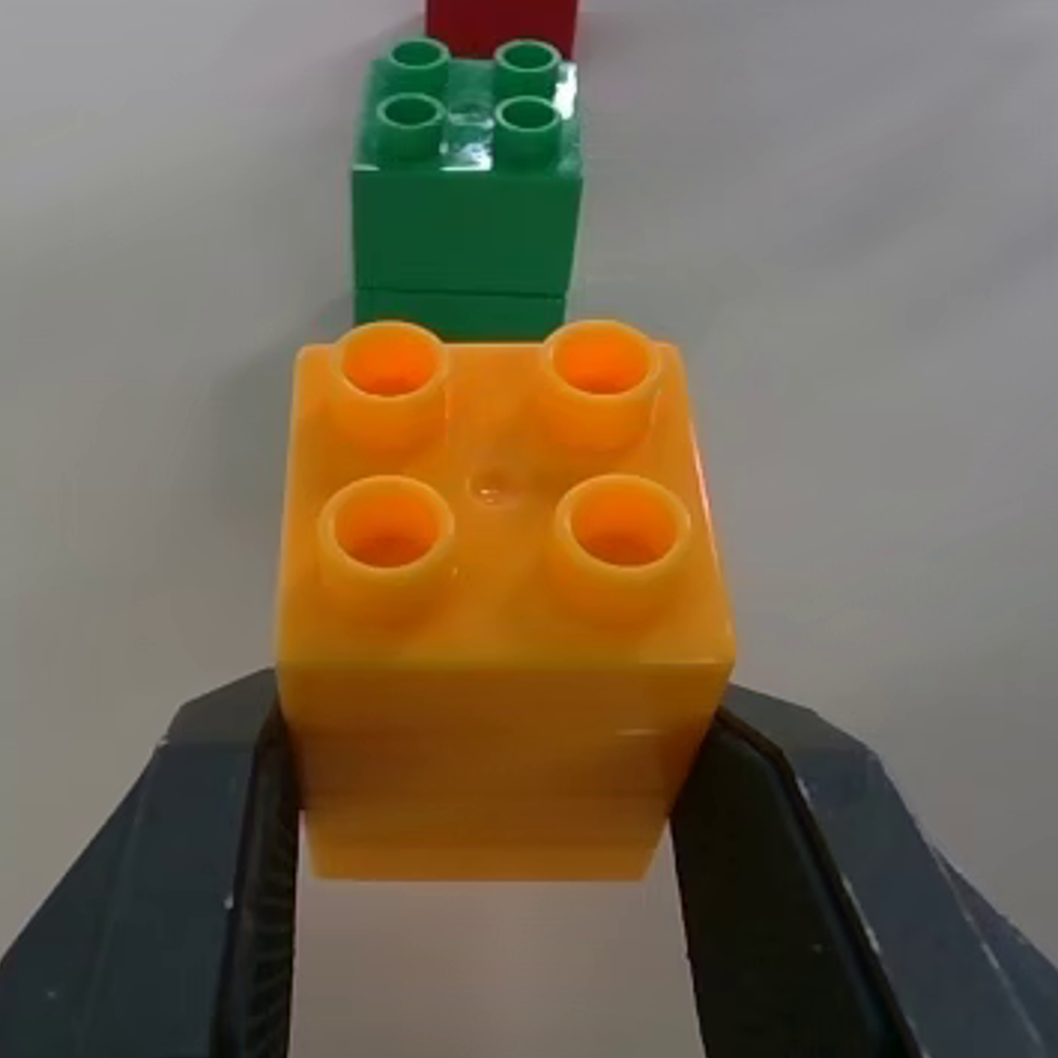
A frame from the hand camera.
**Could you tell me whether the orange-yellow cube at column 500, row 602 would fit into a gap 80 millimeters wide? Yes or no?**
Yes.

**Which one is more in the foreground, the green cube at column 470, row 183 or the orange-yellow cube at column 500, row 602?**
The orange-yellow cube.

